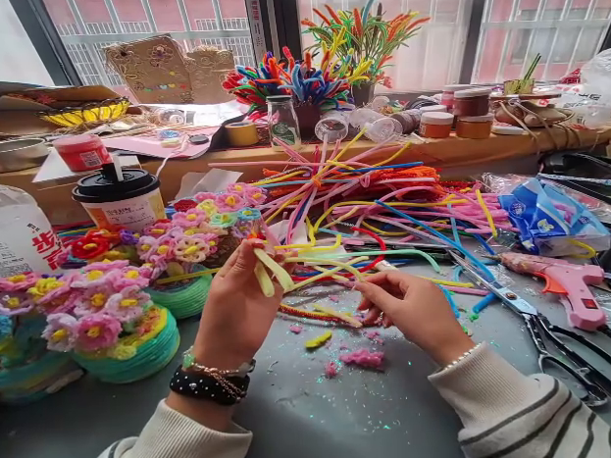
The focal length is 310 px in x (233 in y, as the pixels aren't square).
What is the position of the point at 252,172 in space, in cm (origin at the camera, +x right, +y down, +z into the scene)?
(-9.0, -13.3, 52.4)

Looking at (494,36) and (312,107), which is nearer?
(312,107)

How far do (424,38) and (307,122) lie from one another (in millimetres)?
834

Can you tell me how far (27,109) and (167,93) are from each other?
1.232ft

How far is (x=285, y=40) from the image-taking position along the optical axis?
0.86m

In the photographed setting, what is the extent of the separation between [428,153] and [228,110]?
0.57 m

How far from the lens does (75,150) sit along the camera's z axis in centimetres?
45.8

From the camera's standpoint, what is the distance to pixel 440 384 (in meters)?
0.26

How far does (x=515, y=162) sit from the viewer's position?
58.1 cm

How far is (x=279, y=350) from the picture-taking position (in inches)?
13.61

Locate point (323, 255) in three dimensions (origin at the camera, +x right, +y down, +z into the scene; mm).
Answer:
(26, 42, 438)

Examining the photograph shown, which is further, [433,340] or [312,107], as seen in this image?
[312,107]

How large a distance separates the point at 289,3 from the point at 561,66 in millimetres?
1185

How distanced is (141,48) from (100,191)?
925 mm

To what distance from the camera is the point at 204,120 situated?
79.5cm

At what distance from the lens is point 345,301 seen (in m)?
0.39

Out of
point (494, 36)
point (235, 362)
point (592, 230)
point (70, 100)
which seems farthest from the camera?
point (494, 36)

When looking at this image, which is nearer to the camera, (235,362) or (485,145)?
(235,362)

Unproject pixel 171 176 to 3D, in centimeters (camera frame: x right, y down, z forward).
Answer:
(-23.6, -12.8, 55.2)

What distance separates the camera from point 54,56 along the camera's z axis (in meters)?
0.89

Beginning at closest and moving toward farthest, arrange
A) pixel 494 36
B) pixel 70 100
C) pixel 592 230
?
pixel 592 230, pixel 70 100, pixel 494 36

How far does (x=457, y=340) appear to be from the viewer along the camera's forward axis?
10.21 inches

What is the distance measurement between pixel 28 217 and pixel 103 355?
201 mm
